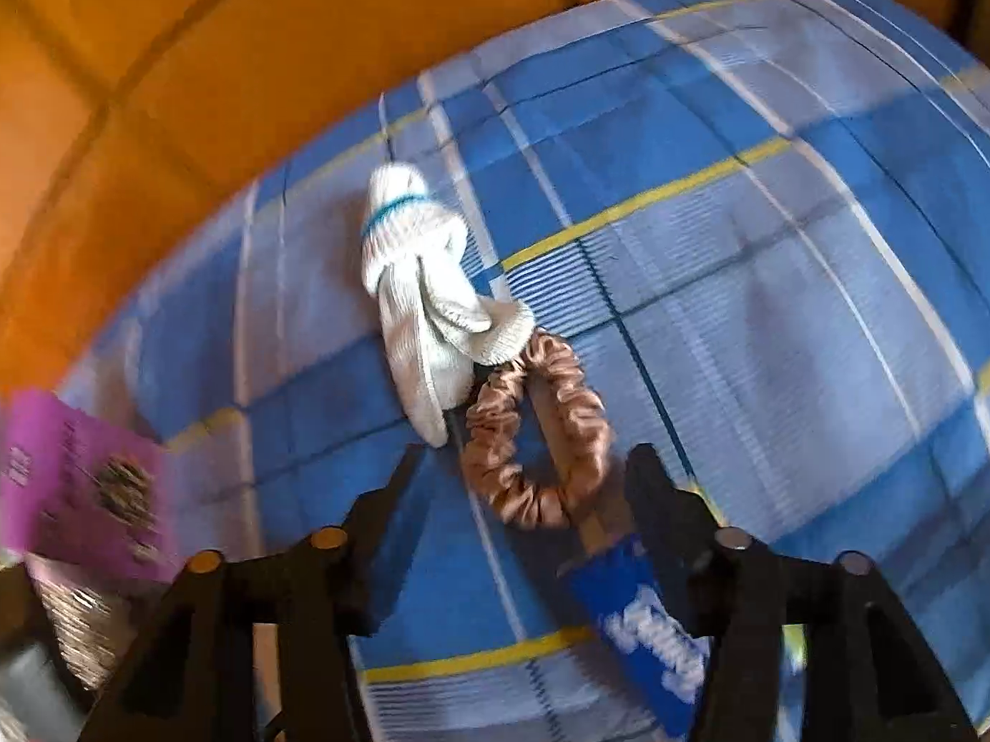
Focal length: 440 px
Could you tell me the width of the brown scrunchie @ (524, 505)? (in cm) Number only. 5.7
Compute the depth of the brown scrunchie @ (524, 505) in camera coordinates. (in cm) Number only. 14.5
